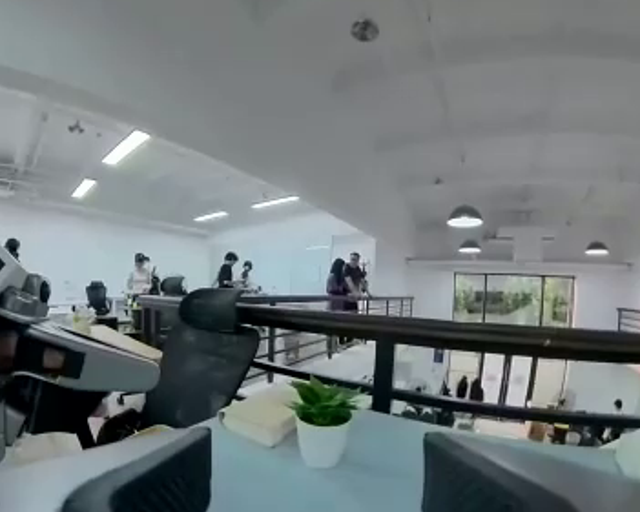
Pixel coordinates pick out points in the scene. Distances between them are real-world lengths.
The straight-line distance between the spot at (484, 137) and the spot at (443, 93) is one hundred two centimetres.
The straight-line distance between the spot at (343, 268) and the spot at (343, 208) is one hundred one centimetres.
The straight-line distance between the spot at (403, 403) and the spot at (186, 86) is two hundred forty centimetres.
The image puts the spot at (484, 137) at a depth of three hundred sixty-one centimetres.
